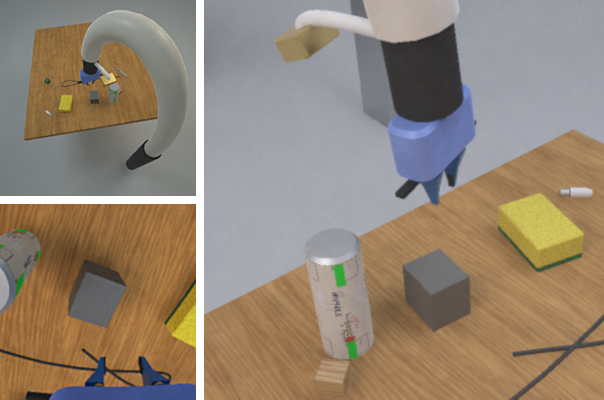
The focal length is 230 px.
### is the camera less than 10cm away from the block at 96,293
Nope.

### What's the distance from my viewpoint to the spot at 109,384?
38.2cm.

### Depth estimate for the spot at 93,235, please.
27.7cm.

### Find the depth of the spot at 5,383.
36.4cm.

### Distance of the spot at 30,243 from the lens?
23.0cm.

### Which is closer to the camera if you compare the spot at 56,319 and the spot at 54,241?
The spot at 54,241.

### What is the distance between the camera and the spot at 16,307?
30.8cm.

### how far the spot at 30,243 from the block at 96,293
8.9cm.

